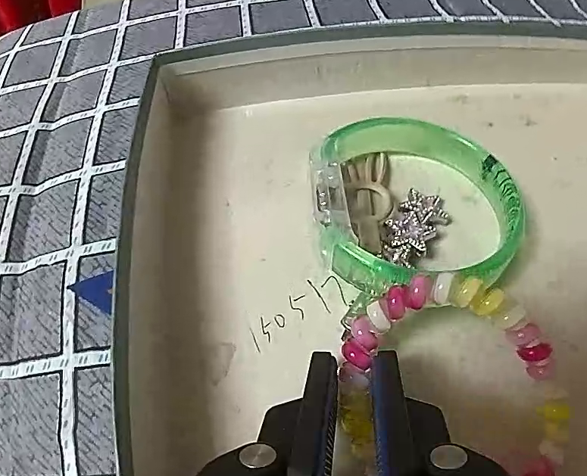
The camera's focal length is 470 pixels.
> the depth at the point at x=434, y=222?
15.9 centimeters
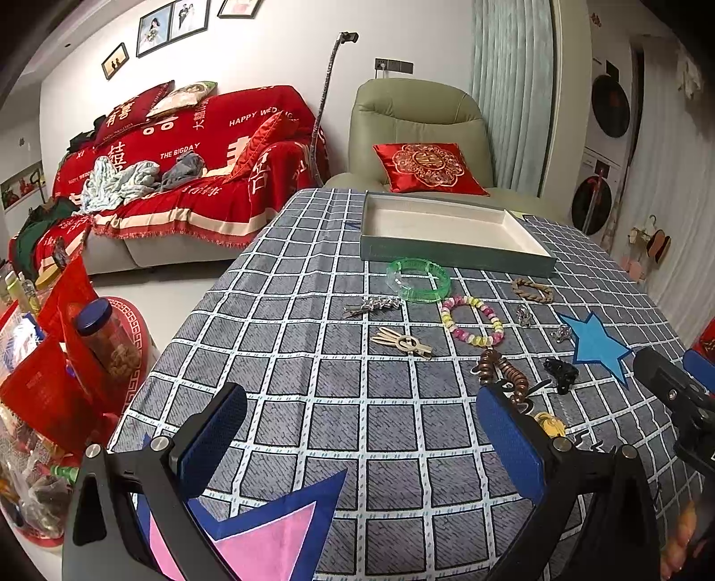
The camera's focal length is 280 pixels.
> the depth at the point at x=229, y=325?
25.3 centimeters
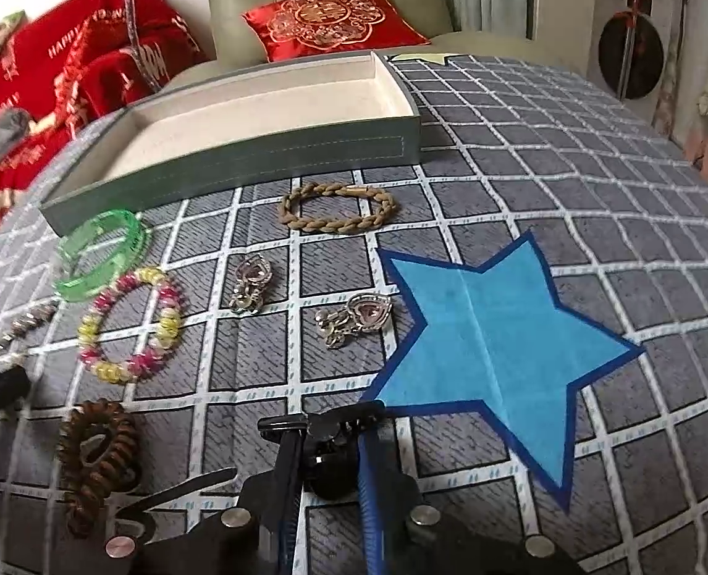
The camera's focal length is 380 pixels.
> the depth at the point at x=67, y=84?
78.8 centimeters
